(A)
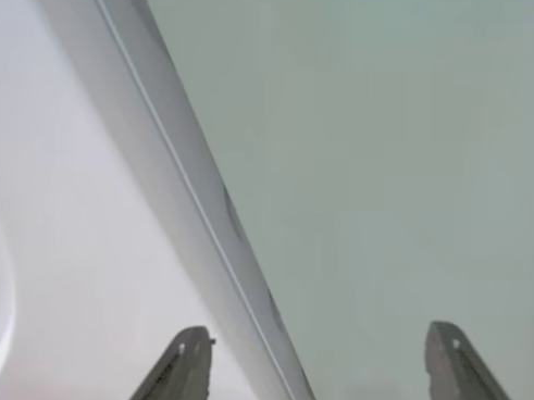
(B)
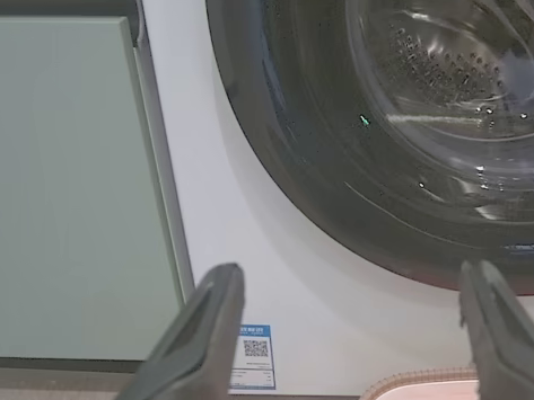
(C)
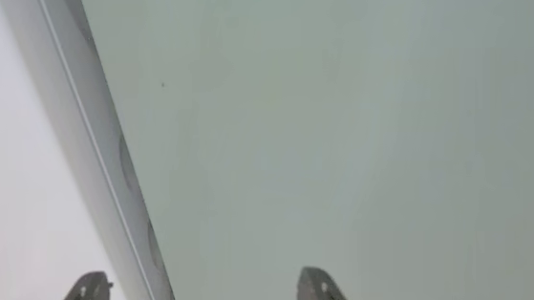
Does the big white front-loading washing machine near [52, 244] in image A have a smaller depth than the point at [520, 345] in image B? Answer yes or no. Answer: No
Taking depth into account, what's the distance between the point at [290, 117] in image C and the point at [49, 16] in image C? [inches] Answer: About 5.8 inches
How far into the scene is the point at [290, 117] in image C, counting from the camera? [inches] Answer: About 11.3 inches
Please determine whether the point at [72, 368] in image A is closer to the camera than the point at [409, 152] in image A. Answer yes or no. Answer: No
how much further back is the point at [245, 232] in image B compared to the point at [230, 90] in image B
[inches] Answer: About 4.4 inches
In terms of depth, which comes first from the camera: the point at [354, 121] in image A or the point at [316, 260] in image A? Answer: The point at [354, 121] in image A
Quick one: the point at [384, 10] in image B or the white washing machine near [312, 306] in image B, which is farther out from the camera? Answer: The white washing machine near [312, 306] in image B
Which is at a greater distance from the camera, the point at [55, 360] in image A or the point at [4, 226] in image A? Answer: The point at [55, 360] in image A
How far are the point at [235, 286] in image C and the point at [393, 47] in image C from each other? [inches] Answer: About 8.2 inches
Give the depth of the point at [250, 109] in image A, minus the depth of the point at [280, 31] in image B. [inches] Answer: -6.6 inches
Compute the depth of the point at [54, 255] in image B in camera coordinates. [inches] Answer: About 23.5 inches
